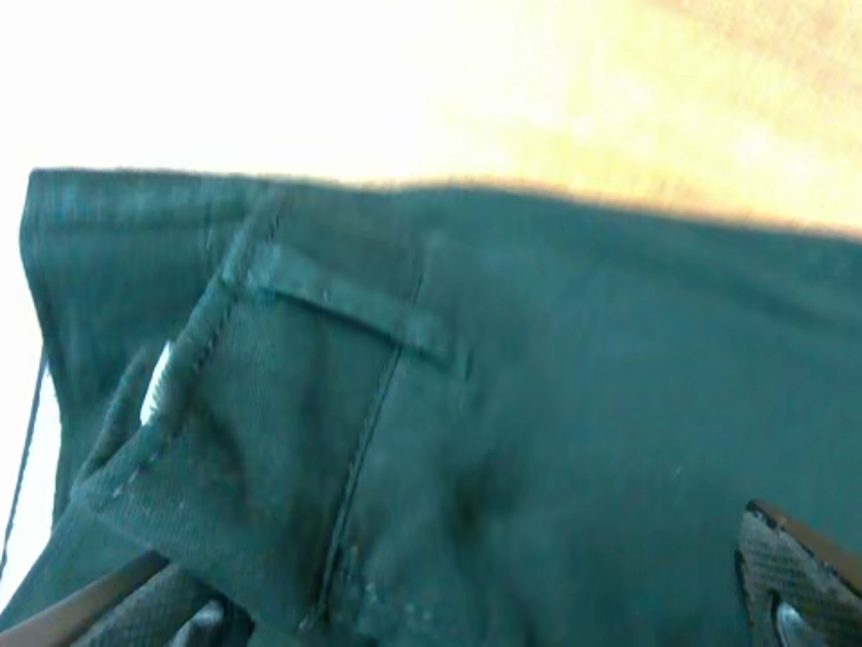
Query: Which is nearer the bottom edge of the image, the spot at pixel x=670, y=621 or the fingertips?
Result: The spot at pixel x=670, y=621.
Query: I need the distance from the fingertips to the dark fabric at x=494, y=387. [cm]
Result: ~9.1 cm.
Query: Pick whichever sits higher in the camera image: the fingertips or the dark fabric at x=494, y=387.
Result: The dark fabric at x=494, y=387.
